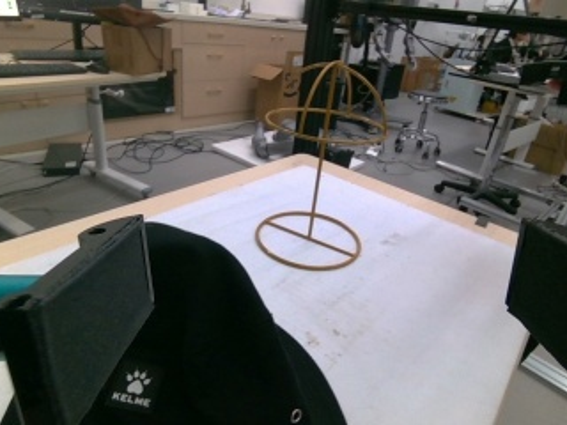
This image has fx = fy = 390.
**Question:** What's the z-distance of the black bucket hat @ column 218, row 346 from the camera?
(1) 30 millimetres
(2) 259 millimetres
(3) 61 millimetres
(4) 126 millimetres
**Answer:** (2) 259 millimetres

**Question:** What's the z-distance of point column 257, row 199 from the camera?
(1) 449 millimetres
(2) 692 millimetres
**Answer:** (2) 692 millimetres

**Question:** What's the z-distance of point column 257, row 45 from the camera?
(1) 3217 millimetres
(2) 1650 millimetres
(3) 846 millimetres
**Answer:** (1) 3217 millimetres

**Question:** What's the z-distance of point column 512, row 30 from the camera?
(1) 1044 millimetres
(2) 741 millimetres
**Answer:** (1) 1044 millimetres

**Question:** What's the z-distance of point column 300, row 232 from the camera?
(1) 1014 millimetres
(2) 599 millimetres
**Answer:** (2) 599 millimetres

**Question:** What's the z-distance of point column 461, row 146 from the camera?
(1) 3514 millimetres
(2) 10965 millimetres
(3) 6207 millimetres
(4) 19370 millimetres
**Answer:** (1) 3514 millimetres

